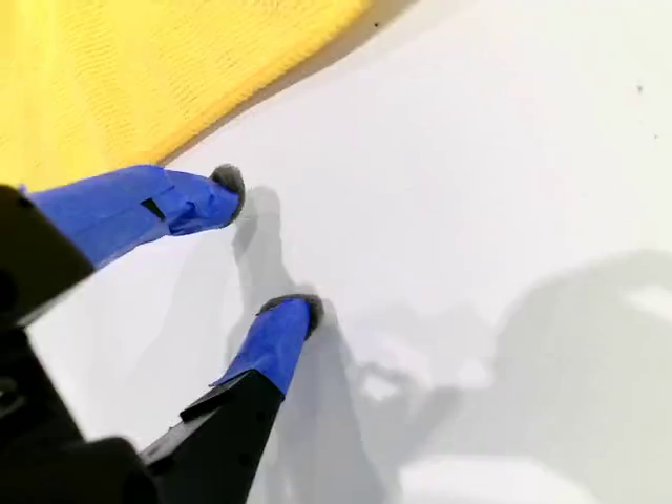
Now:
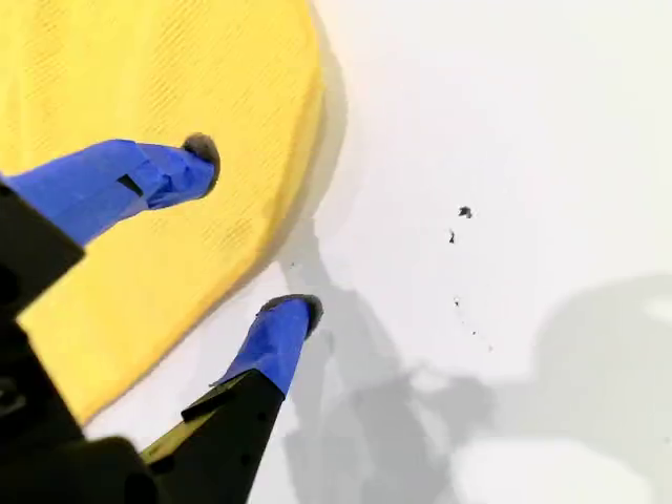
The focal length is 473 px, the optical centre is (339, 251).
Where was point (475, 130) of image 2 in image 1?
out of view
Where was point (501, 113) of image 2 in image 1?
out of view
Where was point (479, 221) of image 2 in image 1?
out of view
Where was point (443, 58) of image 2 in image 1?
out of view
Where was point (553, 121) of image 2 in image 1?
out of view
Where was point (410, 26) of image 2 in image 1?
out of view
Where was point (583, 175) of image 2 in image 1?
out of view
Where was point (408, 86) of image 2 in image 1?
out of view
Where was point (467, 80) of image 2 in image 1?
out of view
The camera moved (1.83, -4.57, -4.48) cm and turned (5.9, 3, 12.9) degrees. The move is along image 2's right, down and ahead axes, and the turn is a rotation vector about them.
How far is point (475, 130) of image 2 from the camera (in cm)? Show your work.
In image 1: out of view, so can't triangulate
Depth by eye ≈ 11.9 cm
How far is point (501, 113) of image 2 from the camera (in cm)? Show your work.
In image 1: out of view, so can't triangulate
Depth by eye ≈ 11.5 cm
